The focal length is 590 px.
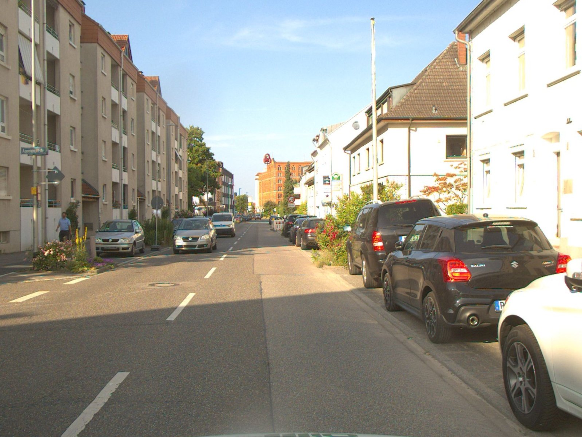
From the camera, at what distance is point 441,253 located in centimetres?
695

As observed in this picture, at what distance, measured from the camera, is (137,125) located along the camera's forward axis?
2102 inches

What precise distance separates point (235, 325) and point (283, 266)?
9.68 meters

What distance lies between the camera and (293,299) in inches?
424

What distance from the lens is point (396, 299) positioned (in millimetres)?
9364

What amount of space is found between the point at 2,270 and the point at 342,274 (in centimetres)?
970

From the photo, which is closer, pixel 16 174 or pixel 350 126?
pixel 16 174

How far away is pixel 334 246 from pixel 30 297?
903cm

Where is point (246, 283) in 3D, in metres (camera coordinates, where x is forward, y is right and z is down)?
(13.32, -1.01, 1.40)

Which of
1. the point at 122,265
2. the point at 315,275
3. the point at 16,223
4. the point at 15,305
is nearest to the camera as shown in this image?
the point at 15,305

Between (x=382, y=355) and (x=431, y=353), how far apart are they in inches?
24.0

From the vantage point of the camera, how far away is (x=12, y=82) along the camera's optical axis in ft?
80.5

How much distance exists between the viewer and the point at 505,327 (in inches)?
190

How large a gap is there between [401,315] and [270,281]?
5.21 meters

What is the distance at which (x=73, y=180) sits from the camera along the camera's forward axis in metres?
32.9

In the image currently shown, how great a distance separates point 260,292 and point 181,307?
222 centimetres

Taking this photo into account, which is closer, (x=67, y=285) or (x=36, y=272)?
(x=67, y=285)

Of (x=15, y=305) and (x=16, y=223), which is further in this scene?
(x=16, y=223)

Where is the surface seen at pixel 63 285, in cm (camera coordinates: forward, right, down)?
(1325, -517, 145)

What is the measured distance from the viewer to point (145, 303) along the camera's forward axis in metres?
10.2

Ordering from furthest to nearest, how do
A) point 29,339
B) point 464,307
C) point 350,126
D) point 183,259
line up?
point 350,126
point 183,259
point 29,339
point 464,307

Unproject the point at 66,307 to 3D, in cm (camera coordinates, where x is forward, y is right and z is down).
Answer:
(984, -378, 143)

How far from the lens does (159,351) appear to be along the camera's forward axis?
6489 millimetres
